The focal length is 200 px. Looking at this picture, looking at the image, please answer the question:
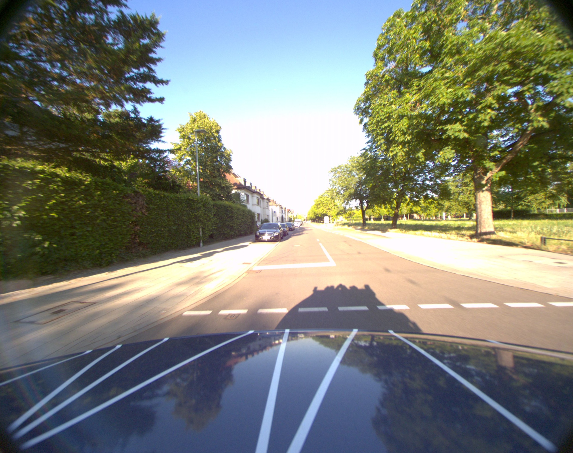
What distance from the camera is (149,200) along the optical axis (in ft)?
26.5

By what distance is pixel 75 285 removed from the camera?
5.43m

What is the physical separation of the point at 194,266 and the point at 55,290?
353cm

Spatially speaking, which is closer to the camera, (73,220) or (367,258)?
(73,220)

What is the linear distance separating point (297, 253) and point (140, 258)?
678cm

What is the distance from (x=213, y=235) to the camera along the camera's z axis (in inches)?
557

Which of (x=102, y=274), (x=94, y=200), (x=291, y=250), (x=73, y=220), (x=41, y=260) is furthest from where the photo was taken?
(x=291, y=250)

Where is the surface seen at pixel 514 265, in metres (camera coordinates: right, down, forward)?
(6.46, 1.06, 5.72)

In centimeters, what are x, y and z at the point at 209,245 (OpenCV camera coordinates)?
(-522, 109, 1337)

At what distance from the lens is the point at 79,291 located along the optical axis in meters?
4.94

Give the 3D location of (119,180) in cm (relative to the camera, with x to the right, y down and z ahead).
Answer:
(-775, -222, 929)

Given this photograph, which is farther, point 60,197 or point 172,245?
point 172,245

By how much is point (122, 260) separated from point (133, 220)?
1.46m

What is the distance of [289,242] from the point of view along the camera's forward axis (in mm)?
16133

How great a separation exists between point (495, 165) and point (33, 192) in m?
16.0

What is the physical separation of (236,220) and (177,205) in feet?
26.2

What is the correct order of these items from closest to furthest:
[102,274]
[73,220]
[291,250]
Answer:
[73,220] → [102,274] → [291,250]

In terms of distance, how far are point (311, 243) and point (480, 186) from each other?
921cm

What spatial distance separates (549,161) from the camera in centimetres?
1143

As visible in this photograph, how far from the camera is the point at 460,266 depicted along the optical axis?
6.05 m

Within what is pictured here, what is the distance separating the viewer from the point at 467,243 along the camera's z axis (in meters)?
9.78

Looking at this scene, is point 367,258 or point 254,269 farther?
point 367,258

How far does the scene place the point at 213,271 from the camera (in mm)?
7100
